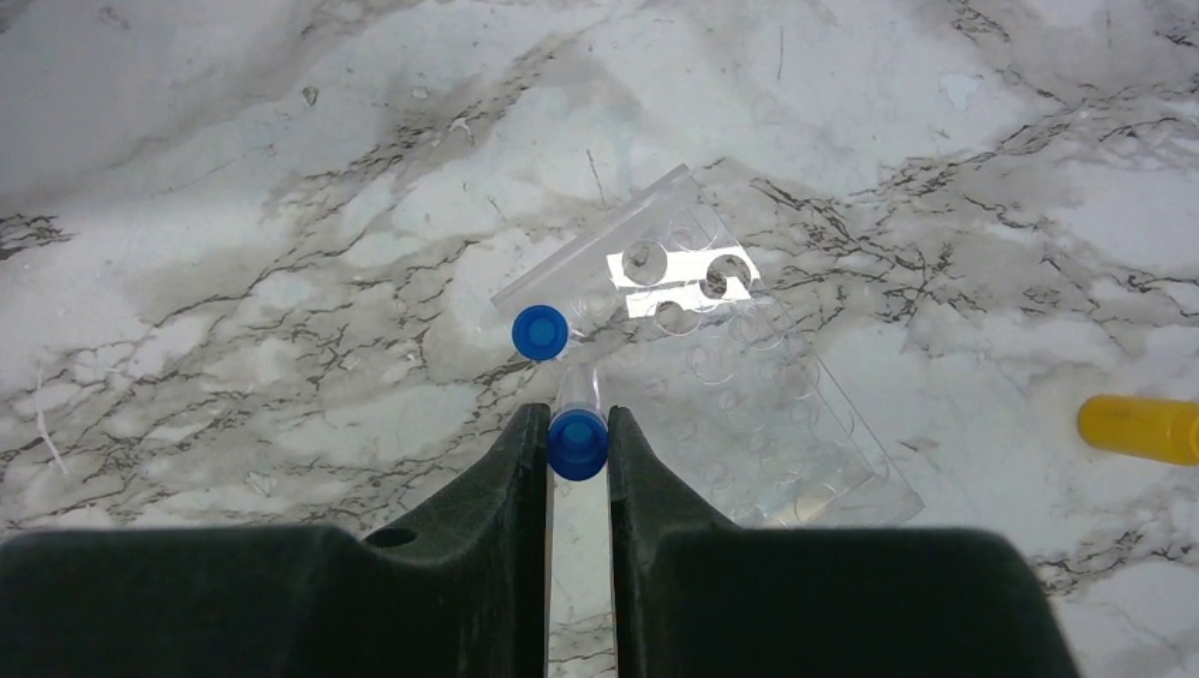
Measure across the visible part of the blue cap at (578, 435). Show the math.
Physical size ≈ 1.5 cm
Opposite edges: (578, 410), (578, 480)
Size in pixels = 480 - 410 = 70 px
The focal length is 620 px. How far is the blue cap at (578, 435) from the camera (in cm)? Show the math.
Distance = focal length · physical size / size in pixels = 620 · 1.5 / 70 = 13.3 cm
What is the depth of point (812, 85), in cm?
22.8
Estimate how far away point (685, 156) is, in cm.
22.7
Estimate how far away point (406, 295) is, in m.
0.226
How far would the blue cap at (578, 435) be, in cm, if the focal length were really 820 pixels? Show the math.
Distance = focal length · physical size / size in pixels = 820 · 1.5 / 70 = 17.6 cm
